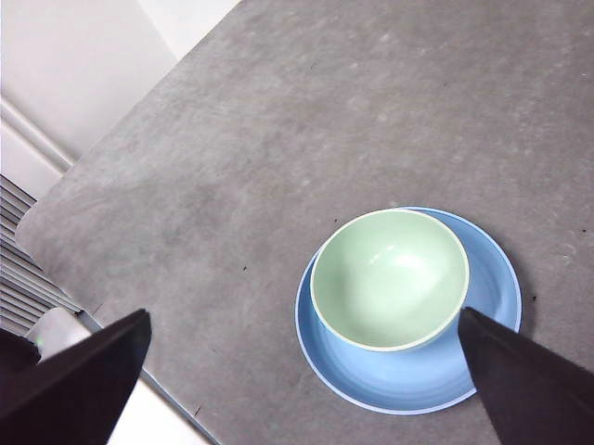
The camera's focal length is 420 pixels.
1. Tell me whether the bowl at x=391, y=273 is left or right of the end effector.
right
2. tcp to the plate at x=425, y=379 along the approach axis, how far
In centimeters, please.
17.6 cm
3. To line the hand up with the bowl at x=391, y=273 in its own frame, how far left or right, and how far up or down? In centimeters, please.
right: 8.6 cm, down: 12.8 cm
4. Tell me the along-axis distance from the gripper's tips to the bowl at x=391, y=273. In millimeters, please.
265 mm
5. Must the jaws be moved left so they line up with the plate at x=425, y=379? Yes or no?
no
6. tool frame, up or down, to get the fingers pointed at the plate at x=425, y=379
down
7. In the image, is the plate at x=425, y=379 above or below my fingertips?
below
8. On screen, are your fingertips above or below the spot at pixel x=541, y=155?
below
